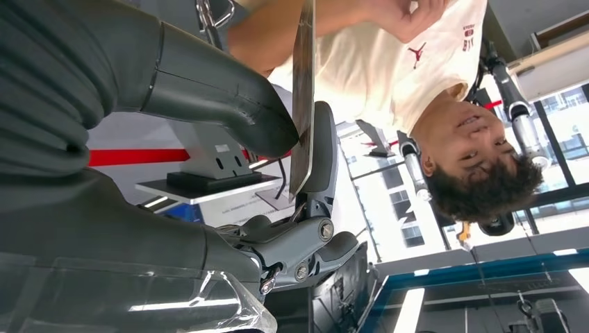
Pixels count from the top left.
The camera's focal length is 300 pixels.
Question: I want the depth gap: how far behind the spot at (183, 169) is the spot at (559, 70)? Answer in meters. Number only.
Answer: 1.02

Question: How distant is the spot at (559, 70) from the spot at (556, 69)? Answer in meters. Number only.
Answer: 0.02

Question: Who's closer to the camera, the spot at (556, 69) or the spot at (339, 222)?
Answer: spot at (556, 69)

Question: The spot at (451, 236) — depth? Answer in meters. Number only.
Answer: 5.22

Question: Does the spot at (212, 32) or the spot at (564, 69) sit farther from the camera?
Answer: spot at (564, 69)

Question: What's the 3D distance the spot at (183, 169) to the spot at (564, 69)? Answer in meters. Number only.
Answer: 2.67

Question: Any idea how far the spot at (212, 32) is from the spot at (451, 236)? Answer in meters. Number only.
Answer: 5.21

